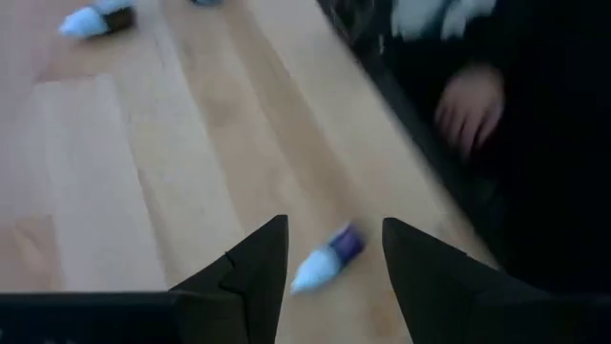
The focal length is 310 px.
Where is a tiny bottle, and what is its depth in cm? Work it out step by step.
Location: (326, 258)
Endpoints: (290, 291), (363, 233)
Apparent size = √((363 - 290)² + (291 - 233)²) = 93 px
Real size ≈ 5.2 cm
Depth = focal length × real size / apparent size = 310 × 5.2 / 93 = 17.3 cm
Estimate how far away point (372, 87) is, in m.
0.255
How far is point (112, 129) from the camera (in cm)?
19.2
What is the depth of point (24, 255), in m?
0.153
